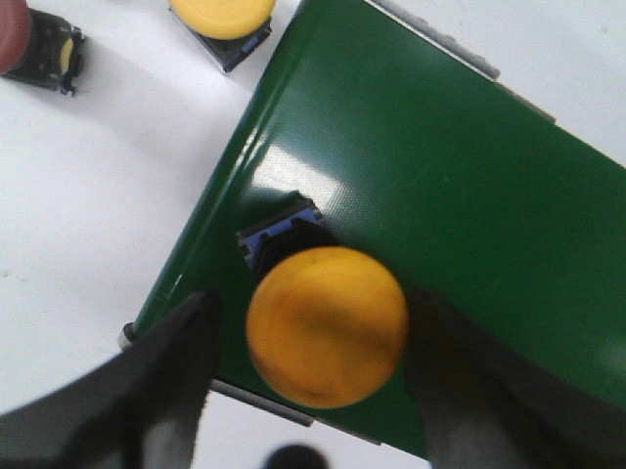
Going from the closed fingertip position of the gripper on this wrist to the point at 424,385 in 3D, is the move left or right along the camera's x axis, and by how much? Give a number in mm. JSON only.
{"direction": "right", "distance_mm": 24}

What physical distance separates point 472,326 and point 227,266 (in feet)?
0.35

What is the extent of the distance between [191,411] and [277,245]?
0.07 metres

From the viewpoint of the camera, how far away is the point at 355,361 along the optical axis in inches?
4.46

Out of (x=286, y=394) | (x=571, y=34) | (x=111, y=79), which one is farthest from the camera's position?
(x=571, y=34)

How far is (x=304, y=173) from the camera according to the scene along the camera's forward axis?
0.18 meters

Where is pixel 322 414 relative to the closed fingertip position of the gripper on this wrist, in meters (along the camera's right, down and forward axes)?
(0.004, 0.048, 0.080)

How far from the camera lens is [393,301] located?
0.12 meters

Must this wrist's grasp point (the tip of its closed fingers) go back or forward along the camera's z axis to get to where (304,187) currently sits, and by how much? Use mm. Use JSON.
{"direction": "forward", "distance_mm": 66}

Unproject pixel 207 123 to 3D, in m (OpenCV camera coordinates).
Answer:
(-0.053, -0.045, 0.240)

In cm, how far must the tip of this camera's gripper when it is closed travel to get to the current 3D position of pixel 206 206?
8.3

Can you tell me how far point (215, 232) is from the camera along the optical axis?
178 mm

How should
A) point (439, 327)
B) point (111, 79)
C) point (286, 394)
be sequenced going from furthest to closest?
point (111, 79) > point (286, 394) > point (439, 327)

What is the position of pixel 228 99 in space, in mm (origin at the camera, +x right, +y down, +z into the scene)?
(-42, -58, 240)

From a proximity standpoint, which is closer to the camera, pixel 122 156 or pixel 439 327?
pixel 439 327

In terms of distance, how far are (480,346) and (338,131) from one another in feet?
0.37

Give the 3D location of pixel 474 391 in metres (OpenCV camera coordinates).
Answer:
(0.025, 0.028, 0.076)

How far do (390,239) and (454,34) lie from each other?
13.2cm

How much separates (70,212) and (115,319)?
58 millimetres

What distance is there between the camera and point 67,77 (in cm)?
20.3

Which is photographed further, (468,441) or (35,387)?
(35,387)

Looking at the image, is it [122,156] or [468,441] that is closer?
[468,441]

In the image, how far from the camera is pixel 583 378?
0.710ft

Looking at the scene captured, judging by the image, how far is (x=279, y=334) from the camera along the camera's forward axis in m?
0.11

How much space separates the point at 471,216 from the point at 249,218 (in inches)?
3.53

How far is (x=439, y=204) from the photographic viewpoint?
0.633 feet

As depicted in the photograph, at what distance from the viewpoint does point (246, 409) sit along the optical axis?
270 millimetres
